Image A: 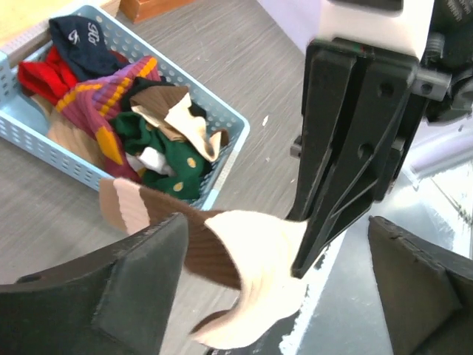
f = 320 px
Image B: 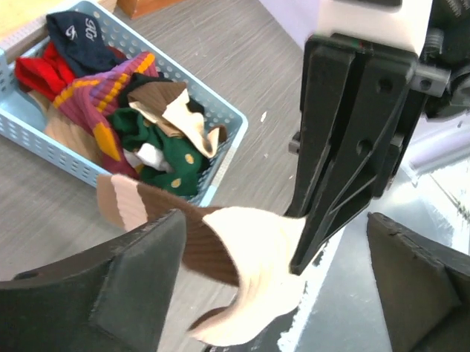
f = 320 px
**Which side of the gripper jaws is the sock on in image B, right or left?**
left

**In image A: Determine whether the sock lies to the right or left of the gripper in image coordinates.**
left

